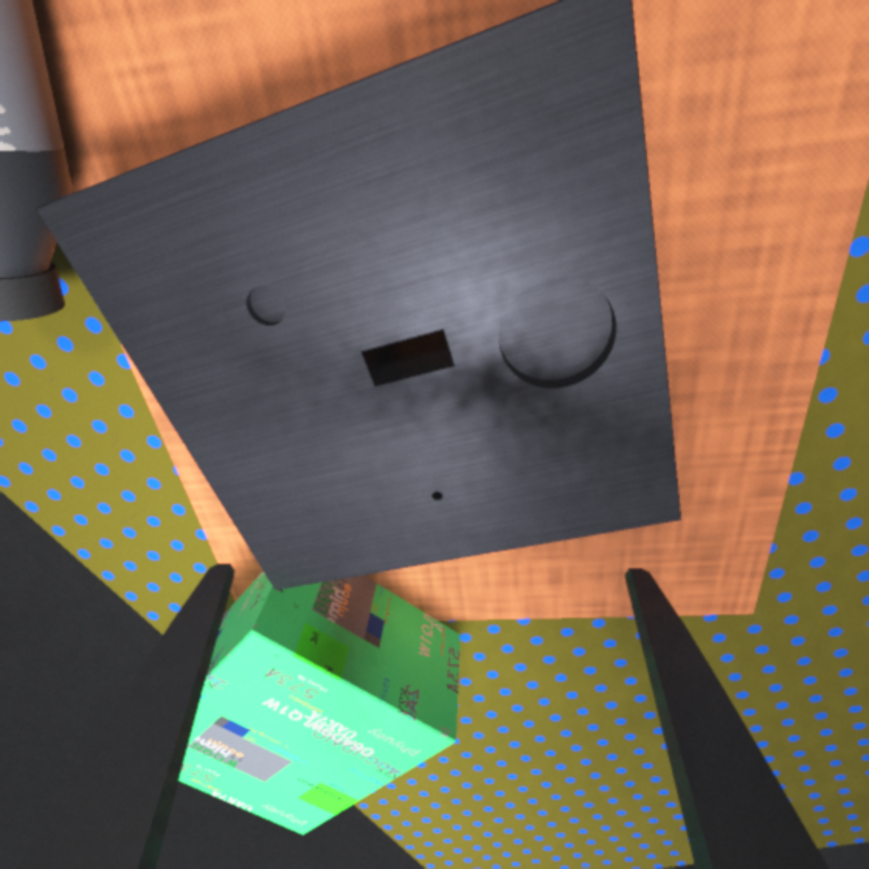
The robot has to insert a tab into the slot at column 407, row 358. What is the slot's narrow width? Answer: Around 1.2 cm
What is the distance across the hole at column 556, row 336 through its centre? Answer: Around 3.3 cm
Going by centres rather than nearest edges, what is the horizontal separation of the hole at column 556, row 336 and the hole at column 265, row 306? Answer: Around 8.5 cm
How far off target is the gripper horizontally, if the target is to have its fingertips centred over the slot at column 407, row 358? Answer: Around 3.5 cm
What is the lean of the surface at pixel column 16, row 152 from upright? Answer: Around 20 deg
